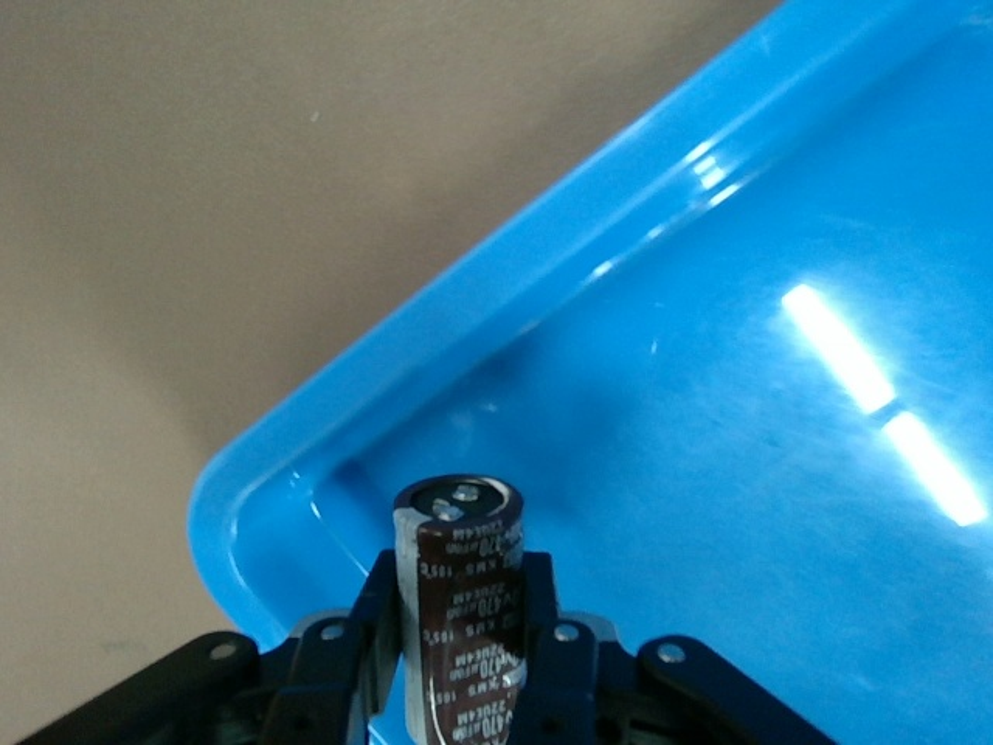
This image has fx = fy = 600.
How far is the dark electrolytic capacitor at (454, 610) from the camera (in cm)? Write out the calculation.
Physical span: about 2.8 cm
Opposite edges: (399, 612), (525, 608)
Span in pixels = sqrt((525 - 399)^2 + (612 - 608)^2) = 126 px
Depth = focal length * physical span / span in pixels = 600 * 2.8 / 126 = 13.3 cm
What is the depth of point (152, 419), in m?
0.192
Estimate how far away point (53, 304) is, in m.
0.186
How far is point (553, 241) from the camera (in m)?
0.122
